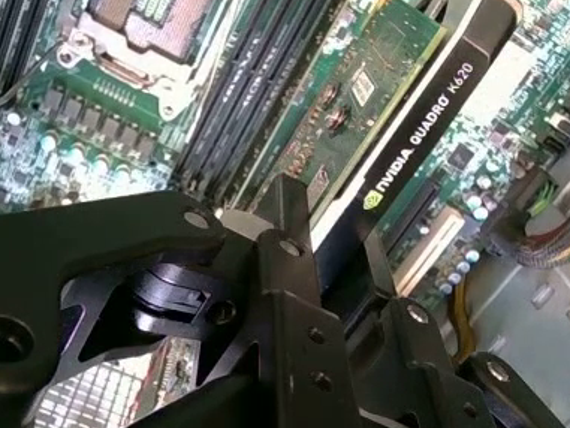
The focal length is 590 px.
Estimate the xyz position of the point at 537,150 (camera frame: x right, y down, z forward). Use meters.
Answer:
(0.143, -0.036, 0.333)

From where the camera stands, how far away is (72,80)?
0.309 metres

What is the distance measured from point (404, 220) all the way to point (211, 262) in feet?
0.811

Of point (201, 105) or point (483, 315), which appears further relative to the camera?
point (483, 315)

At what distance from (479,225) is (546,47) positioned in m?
0.103

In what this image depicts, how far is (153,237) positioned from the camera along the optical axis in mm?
97

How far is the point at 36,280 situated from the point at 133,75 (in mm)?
246

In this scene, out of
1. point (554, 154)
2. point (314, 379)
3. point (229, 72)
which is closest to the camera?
point (314, 379)

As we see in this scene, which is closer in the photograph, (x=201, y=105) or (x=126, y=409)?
(x=201, y=105)

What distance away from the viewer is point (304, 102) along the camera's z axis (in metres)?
0.318

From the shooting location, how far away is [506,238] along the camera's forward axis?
0.949ft

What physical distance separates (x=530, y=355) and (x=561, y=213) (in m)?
0.079

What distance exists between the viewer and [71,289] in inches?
3.33

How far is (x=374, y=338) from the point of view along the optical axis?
0.396ft

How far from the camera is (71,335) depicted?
91 millimetres

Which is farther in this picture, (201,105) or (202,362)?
(201,105)

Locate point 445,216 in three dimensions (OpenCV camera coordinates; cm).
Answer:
(9.2, 0.2, 34.1)

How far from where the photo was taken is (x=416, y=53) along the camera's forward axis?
0.129m

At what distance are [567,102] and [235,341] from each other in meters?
0.281

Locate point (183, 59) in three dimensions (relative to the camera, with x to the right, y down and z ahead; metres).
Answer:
(-0.051, -0.078, 0.303)

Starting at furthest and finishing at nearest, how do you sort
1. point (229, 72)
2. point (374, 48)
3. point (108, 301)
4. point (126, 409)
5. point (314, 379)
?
point (126, 409) > point (229, 72) > point (374, 48) > point (108, 301) > point (314, 379)

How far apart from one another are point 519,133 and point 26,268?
305mm

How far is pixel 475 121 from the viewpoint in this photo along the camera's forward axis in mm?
325
